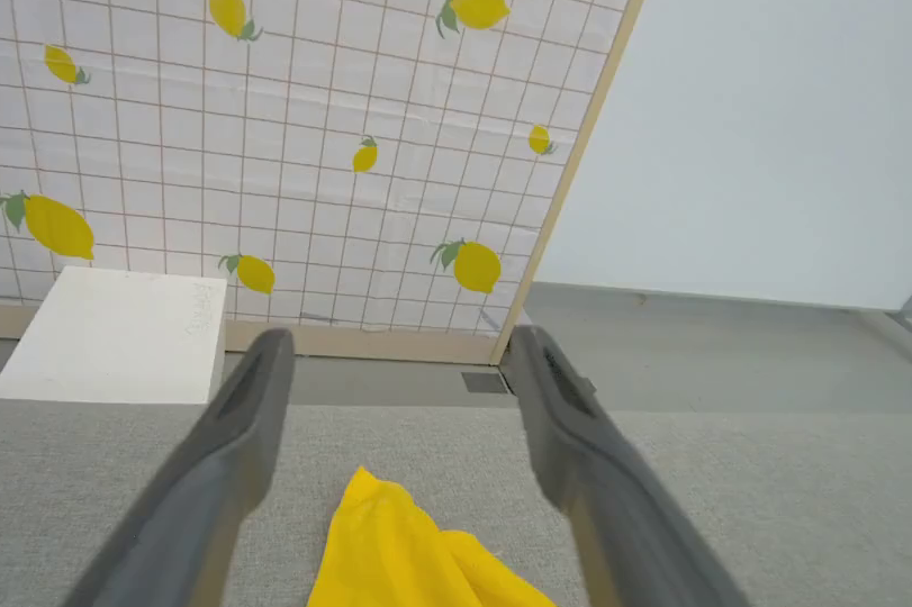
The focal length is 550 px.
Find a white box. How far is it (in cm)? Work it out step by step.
Pixel: (117, 340)
Endpoints: (27, 328), (223, 337)
Size in pixels = sqrt((223 - 27)^2 + (337 - 328)^2) = 196 px
Actual size: about 23.2 cm
Distance = focal length * actual size / size in pixels = 550 * 23.2 / 196 = 65.1 cm
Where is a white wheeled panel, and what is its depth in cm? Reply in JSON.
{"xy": [785, 112], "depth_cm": 98.0}
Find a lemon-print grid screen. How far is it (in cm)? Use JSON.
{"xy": [110, 90], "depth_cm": 62.8}
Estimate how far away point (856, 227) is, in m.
1.172
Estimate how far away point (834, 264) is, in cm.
123.2
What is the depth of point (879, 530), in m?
0.336
